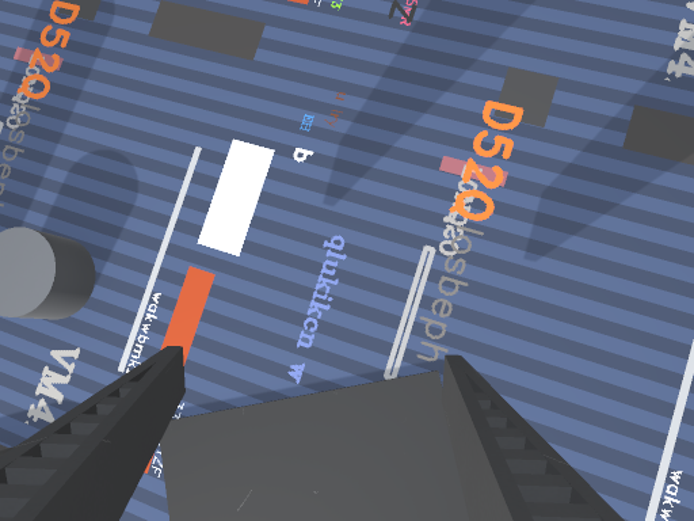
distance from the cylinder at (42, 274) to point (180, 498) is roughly 0.085 m
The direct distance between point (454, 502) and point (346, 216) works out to 0.095 m.
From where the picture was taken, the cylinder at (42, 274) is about 0.181 m away.
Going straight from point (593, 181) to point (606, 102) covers 0.026 m.
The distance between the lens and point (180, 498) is 0.182 m.
